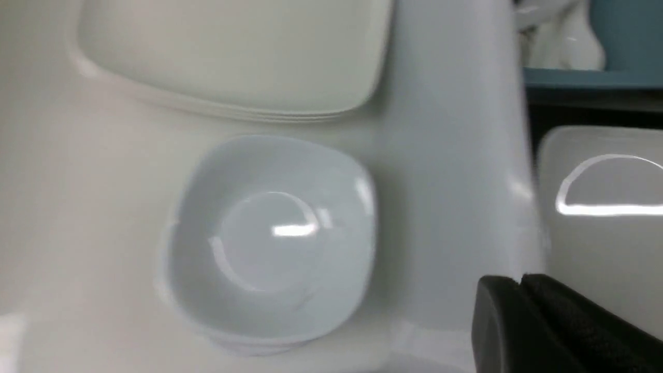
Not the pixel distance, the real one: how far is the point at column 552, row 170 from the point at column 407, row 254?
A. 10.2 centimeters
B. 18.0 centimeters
B.
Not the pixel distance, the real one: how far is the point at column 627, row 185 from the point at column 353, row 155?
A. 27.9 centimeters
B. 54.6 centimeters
A.
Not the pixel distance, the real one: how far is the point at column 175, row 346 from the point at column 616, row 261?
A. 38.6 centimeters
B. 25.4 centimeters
A.
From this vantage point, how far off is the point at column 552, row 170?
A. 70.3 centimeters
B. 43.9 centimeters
B.
